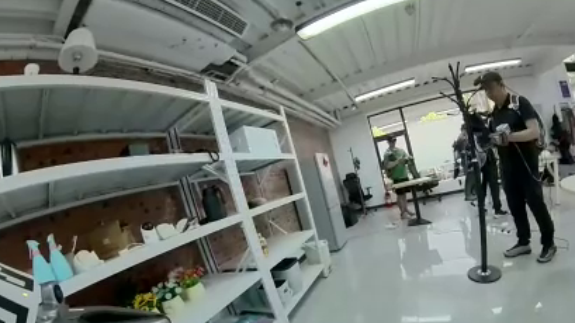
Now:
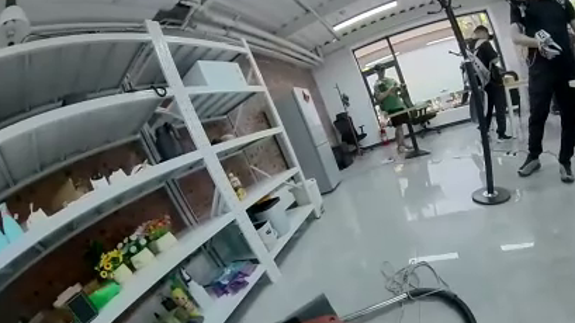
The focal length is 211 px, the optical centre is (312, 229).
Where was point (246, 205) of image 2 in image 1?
[271, 265]
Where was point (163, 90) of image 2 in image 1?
[216, 155]
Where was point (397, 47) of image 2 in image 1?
[407, 116]
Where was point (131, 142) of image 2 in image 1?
[169, 187]
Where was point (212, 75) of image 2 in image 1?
[254, 141]
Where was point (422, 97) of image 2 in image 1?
[426, 165]
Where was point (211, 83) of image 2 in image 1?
[253, 150]
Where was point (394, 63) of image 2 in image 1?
[403, 132]
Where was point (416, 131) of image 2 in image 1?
[419, 197]
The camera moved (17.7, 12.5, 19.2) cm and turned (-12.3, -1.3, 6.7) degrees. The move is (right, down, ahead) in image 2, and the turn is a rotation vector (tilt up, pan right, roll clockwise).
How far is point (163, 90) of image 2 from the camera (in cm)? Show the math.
In image 1: (216, 155)
Lens distortion: too large to triangulate
Depth by eye ≈ 86.4 cm
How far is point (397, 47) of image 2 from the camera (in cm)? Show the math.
In image 1: (407, 116)
Lens distortion: too large to triangulate
Depth by eye ≈ 360.5 cm
